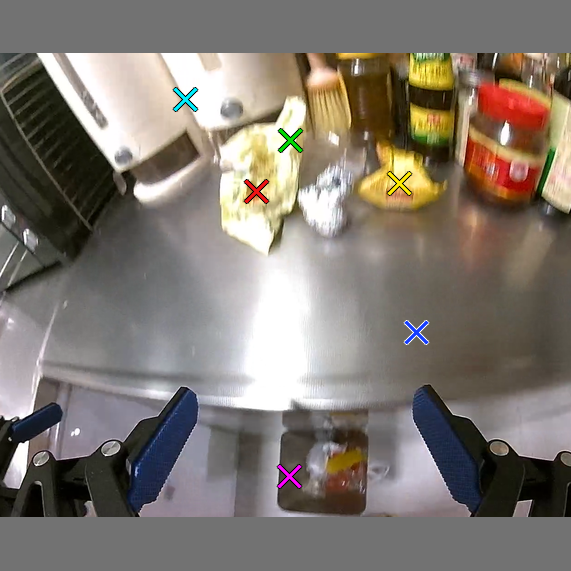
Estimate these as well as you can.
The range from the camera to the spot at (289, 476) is 512 mm.
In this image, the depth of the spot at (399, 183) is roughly 219 mm.
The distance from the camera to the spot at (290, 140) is 227 mm.
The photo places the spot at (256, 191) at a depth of 275 mm.
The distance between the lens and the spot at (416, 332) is 175 mm.
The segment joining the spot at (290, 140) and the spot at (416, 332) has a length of 188 mm.
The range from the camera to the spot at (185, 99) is 333 mm.
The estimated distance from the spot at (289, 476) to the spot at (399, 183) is 586 mm.
